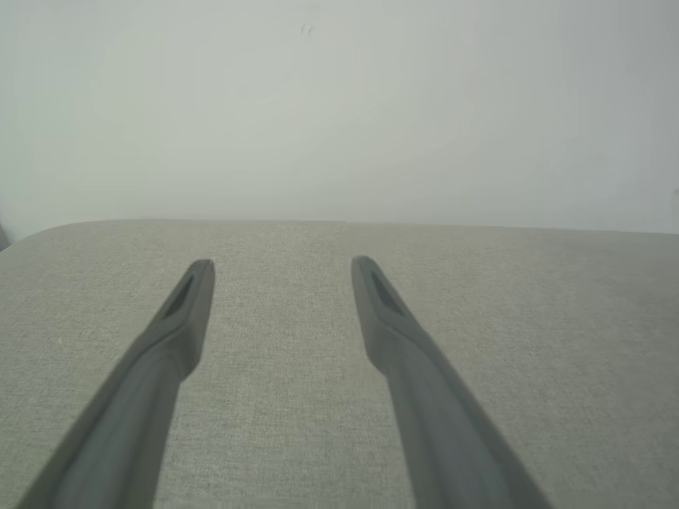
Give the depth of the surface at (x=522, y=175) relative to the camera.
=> Maybe 0.686 m.
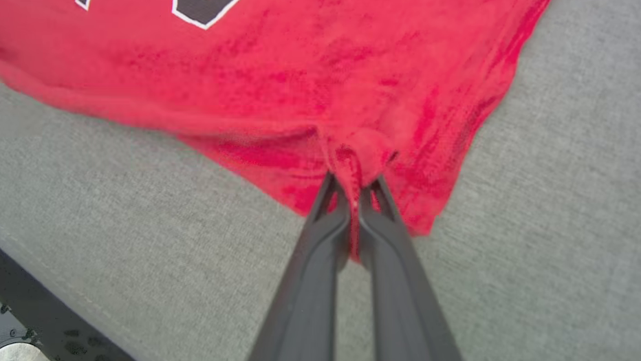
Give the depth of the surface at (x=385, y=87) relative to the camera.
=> Maybe 0.157 m.
